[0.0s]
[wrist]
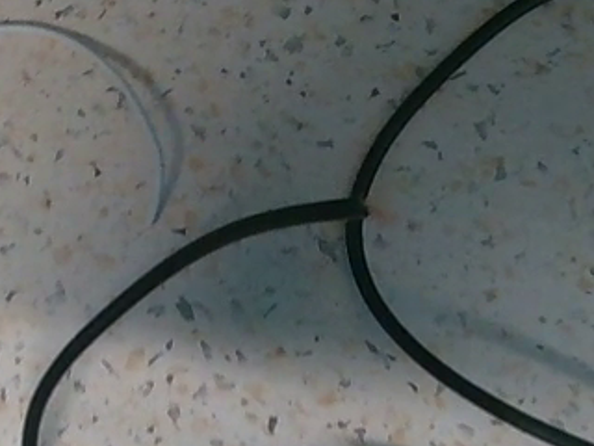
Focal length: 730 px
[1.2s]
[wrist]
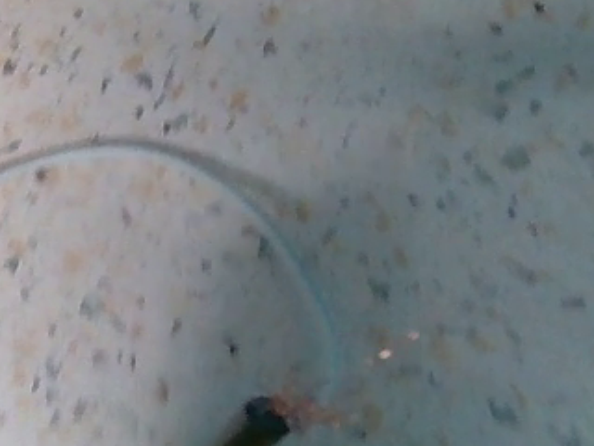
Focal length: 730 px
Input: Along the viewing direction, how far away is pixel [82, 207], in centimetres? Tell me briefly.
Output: About 10.7 centimetres.
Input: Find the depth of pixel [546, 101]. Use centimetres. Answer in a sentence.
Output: Pixel [546, 101] sits about 10.6 centimetres away.
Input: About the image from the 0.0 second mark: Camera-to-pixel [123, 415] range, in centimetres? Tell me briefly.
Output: 14.7 centimetres or so.
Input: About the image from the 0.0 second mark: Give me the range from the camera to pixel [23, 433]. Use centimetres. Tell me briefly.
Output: 14.5 centimetres, roughly.
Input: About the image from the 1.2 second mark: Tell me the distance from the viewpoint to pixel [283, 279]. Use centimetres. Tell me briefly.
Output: 10.6 centimetres.
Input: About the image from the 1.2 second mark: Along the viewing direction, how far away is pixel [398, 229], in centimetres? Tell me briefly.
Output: 10.6 centimetres.
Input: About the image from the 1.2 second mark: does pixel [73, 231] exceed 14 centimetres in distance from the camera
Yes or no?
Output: no
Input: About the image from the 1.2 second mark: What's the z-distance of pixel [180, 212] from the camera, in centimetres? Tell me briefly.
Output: About 10.6 centimetres from the camera.
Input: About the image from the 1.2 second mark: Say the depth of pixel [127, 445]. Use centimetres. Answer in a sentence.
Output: It's 10.6 centimetres away.
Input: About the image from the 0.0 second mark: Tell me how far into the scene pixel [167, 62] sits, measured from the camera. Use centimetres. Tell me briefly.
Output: Estimated at 14.8 centimetres.
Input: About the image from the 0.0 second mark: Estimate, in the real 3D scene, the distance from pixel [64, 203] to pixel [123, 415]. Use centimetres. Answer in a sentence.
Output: I'd say 4.6 centimetres.
